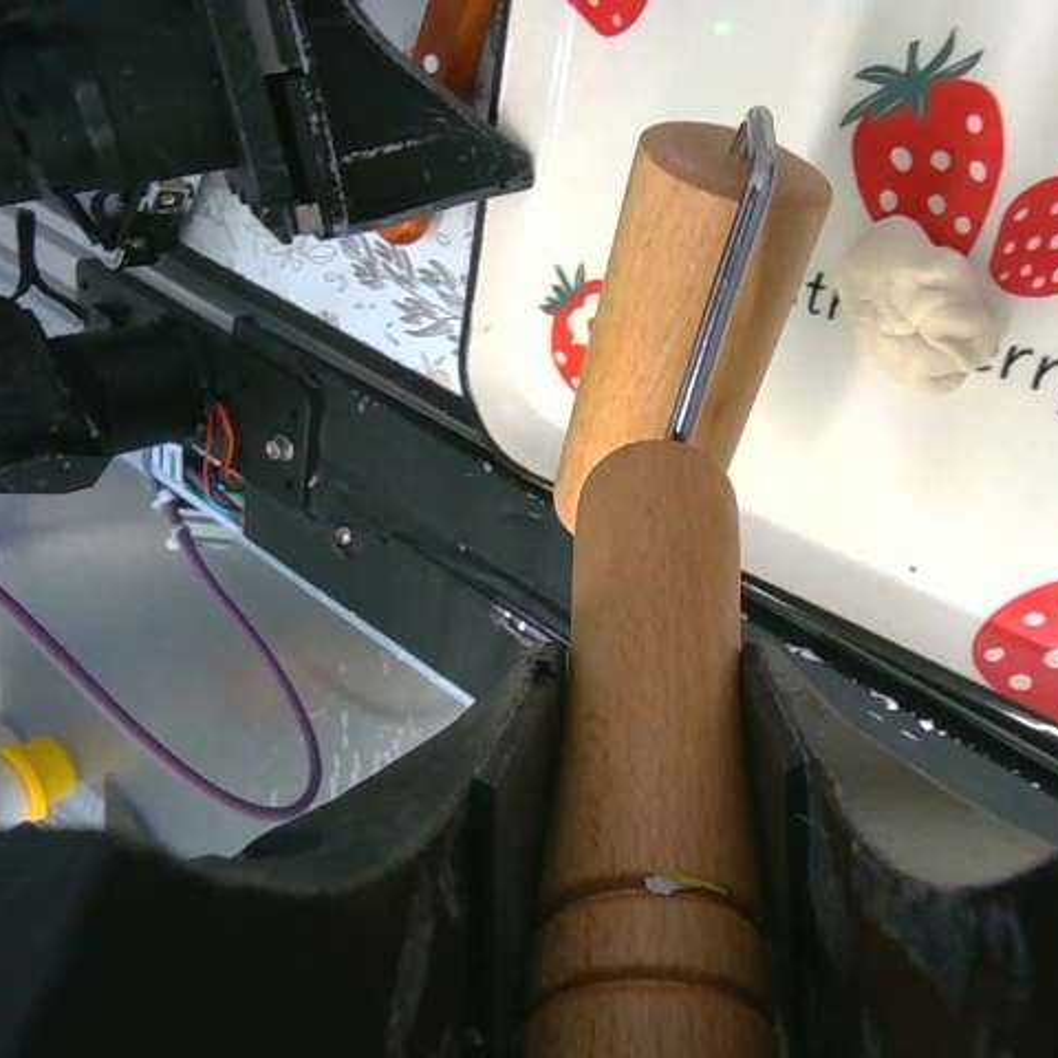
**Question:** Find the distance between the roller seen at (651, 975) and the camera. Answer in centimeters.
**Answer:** 10 centimeters

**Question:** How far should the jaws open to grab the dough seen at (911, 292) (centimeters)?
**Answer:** 5 centimeters

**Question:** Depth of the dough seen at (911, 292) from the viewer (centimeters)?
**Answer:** 29 centimeters

